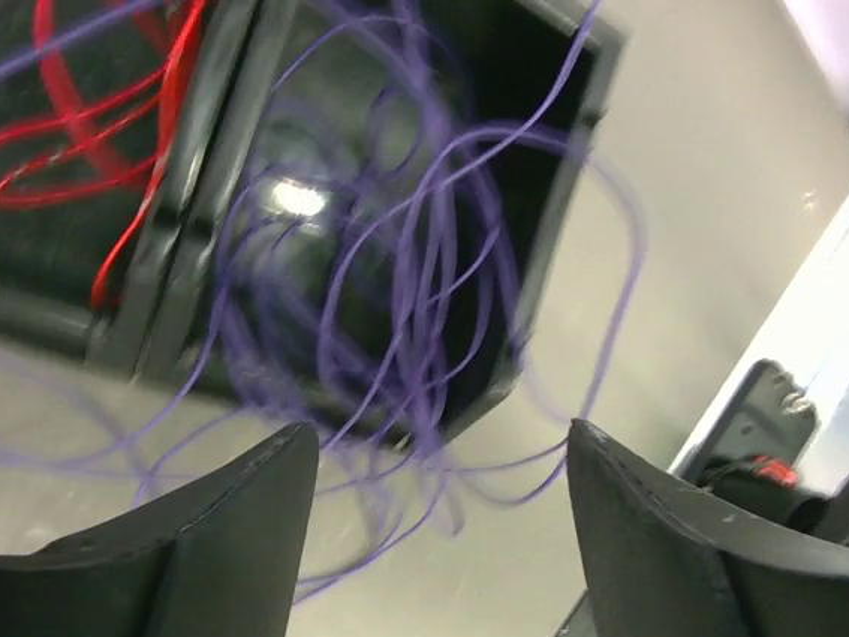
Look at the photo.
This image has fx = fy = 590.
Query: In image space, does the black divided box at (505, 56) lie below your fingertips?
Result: no
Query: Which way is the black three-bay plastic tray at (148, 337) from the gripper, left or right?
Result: left
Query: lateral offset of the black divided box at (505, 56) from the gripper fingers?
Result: right by 2.6 cm
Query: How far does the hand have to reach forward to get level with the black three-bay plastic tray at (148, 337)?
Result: 4.4 cm
